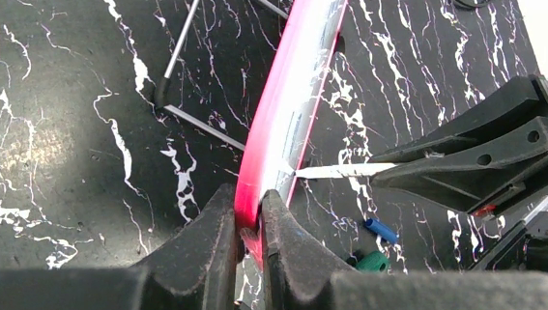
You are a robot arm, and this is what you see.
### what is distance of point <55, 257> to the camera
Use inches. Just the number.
11.3

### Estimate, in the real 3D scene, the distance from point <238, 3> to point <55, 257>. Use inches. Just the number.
10.8

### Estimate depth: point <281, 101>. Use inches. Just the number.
4.4

